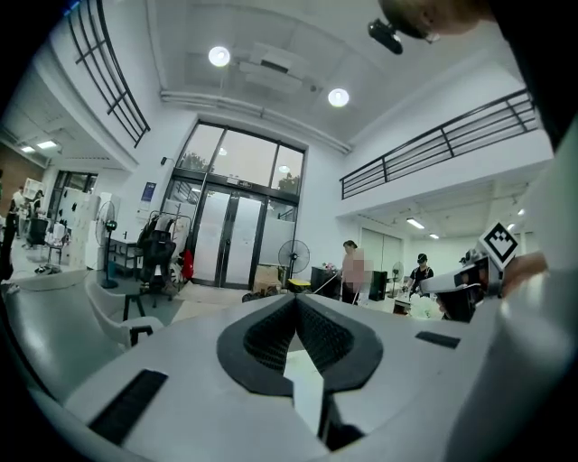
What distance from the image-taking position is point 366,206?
305.7 cm

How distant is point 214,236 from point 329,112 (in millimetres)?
4775

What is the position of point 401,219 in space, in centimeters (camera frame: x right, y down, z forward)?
(342.6, -28.8, 360.0)

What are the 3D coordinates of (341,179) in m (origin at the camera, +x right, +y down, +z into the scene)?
(1.616, -1.620, 4.138)

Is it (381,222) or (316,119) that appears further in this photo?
(381,222)

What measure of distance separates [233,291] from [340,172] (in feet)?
15.49

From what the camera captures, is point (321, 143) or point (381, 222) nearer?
point (321, 143)

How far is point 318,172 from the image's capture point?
155.27 inches

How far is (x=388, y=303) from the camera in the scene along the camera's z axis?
11.324ft

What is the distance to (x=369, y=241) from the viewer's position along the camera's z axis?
179.49 inches

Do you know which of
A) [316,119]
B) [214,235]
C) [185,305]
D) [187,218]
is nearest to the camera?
[185,305]

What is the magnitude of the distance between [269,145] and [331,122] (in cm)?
217.0

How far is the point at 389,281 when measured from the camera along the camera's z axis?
487.8 cm

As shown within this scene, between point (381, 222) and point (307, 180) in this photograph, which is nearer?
point (307, 180)

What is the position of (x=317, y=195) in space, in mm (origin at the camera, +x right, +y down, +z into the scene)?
(738, -975, 3853)

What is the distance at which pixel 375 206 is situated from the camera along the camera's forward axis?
2.82 meters

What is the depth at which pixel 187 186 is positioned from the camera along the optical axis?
110.57 inches

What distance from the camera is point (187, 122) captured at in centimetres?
255.0

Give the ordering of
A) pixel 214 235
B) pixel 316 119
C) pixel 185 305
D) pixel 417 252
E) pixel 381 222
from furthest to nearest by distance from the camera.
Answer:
pixel 417 252, pixel 381 222, pixel 316 119, pixel 214 235, pixel 185 305

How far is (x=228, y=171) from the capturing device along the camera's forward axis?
10.551ft

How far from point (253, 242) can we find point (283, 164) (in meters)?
2.42

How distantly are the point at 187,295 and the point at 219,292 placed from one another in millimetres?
692

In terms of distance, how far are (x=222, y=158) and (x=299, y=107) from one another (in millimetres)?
2715
